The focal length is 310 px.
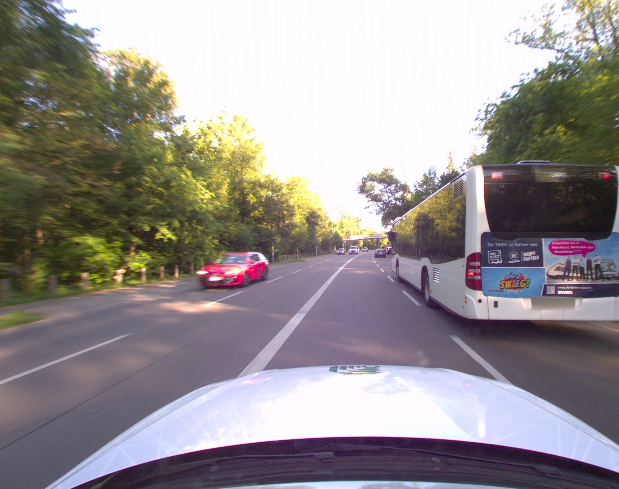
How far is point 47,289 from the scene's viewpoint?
602 inches

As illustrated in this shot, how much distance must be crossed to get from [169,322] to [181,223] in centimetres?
1424

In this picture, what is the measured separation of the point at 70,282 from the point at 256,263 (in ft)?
30.9

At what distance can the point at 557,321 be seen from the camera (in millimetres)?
3809

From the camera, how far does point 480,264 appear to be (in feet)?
13.7

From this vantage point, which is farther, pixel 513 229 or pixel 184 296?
pixel 184 296

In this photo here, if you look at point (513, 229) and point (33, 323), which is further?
point (33, 323)

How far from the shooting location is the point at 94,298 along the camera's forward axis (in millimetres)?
12540

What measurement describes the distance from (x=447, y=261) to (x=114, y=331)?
6644 mm

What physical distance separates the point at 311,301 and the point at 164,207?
1241cm

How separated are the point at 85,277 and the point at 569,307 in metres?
20.2

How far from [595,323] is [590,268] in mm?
743

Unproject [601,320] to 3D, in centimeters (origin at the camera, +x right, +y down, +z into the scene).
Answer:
(397, 102, 375)

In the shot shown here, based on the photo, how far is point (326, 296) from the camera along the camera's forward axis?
10.1 m

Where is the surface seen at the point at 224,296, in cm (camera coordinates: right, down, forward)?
(-279, 174, 1110)

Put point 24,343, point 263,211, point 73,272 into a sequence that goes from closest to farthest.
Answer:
point 24,343, point 73,272, point 263,211

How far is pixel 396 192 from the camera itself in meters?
54.1

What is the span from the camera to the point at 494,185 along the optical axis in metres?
3.99

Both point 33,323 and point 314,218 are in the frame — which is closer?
point 33,323

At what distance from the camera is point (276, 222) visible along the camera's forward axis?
39.2 metres

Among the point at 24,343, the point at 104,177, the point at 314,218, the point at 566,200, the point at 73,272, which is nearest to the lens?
the point at 566,200

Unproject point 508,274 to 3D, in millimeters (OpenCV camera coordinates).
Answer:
(2727, 408, 3951)

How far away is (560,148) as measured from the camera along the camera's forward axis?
4.25 meters
